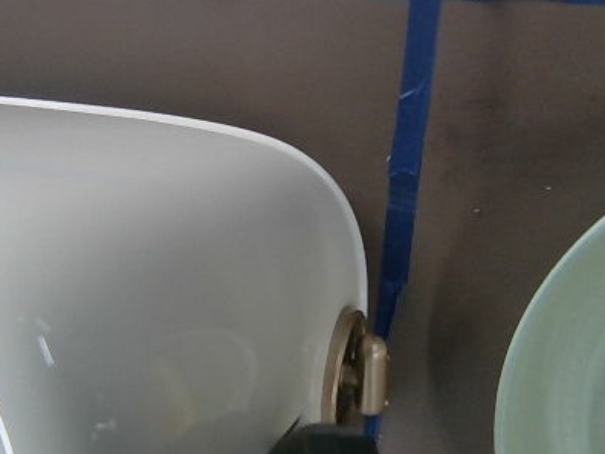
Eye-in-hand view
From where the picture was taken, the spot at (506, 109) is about 22.7 centimeters away.
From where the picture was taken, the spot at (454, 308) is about 24.9 centimeters away.
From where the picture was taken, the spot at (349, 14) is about 23.6 centimeters away.
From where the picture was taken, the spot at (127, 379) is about 12.3 centimeters away.
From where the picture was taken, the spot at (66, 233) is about 12.9 centimeters away.
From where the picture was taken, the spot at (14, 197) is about 13.3 centimeters away.
